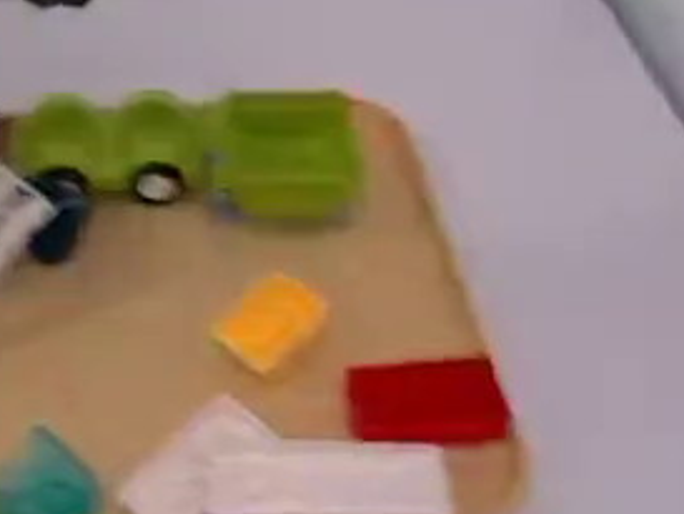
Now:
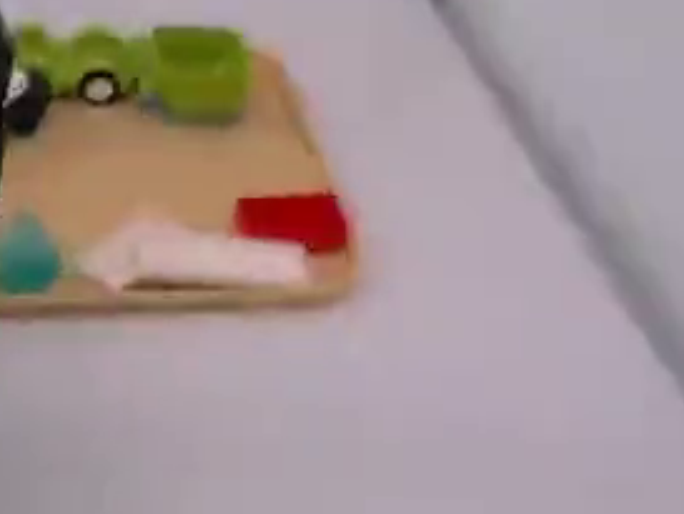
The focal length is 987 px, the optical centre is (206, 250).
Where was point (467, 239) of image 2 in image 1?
[682, 413]
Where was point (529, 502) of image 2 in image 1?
out of view
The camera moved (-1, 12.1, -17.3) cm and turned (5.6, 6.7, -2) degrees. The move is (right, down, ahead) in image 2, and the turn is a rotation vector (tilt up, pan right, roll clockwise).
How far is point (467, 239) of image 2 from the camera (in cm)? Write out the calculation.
Same point in image 1: (682, 413)
Lens distortion: small
With the camera's turn undone = (682, 413) rotated by (-5.6, -6.7, 2) degrees = (548, 518)
Parallax in y = 518 - 239 = 279 px
Pixels from centre = 518 - 250 = 268 px
Depth = (focal length × move down - pixels from centre × move ahead) / parallax = (987 × 12.1 - 268 × (-17.3)) / 279 = (11942.7 - (-4636.4)) / 279 = 16579.1 / 279 = 59.4 cm
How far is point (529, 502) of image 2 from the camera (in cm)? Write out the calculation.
Same point in image 1: out of view, so can't triangulate
Estimated depth ≈ 46.1 cm
